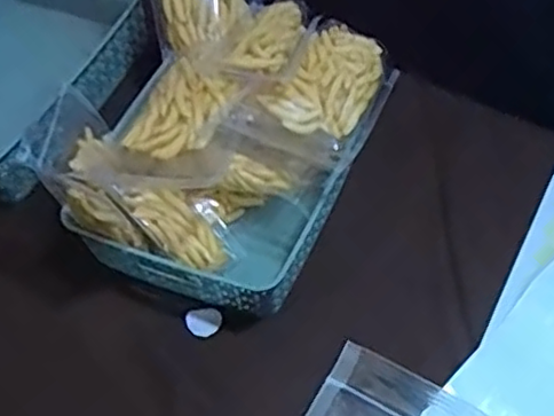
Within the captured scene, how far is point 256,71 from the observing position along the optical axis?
0.75 metres

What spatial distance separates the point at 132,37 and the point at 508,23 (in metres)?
0.45

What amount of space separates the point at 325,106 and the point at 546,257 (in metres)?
0.28

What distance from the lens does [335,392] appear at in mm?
381

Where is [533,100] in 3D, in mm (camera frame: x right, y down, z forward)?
(319, -132, 895)

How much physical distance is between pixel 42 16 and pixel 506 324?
0.67 meters

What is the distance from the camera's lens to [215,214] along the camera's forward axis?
0.77 meters

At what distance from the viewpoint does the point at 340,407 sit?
0.37 metres

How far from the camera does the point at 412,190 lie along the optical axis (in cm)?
75.8

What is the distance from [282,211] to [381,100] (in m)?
0.16

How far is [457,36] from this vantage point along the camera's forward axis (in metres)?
0.89

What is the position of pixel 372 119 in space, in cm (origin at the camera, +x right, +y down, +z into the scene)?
(10.0, -9.0, 76.1)

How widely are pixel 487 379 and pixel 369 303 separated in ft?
0.45

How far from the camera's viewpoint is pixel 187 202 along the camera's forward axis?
29.40 inches

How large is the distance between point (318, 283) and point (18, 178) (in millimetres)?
337

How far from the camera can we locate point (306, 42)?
2.567 feet

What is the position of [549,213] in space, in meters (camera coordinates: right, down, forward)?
(0.295, 0.006, 0.767)

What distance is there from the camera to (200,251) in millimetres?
717
